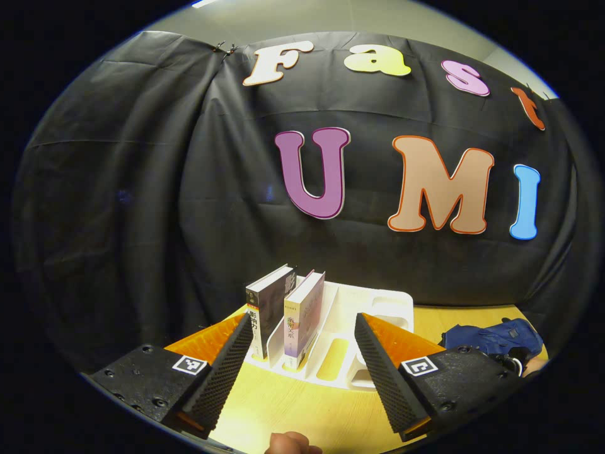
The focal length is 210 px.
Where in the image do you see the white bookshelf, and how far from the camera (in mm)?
[388, 302], 415 mm

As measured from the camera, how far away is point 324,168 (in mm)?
597

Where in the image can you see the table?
(306, 403)

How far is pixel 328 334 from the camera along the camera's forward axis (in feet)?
1.579

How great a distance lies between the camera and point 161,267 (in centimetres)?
60.1

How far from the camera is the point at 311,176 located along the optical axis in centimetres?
62.3

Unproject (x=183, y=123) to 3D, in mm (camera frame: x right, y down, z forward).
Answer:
(-490, -481, 619)

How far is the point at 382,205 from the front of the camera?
0.559 metres

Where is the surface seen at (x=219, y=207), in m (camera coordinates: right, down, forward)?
(-0.319, -0.087, 0.727)

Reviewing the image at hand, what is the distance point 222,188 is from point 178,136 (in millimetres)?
323

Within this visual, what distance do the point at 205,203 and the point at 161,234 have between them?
0.710ft

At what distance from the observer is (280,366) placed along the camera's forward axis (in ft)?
1.160

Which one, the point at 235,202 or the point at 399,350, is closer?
the point at 399,350

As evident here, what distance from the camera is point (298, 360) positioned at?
0.346 m

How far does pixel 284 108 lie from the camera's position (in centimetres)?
62.3

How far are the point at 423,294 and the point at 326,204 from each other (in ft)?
1.564

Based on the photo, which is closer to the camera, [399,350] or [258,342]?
[399,350]

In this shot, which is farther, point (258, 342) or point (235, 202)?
point (235, 202)

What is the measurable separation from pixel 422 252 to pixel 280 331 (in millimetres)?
480
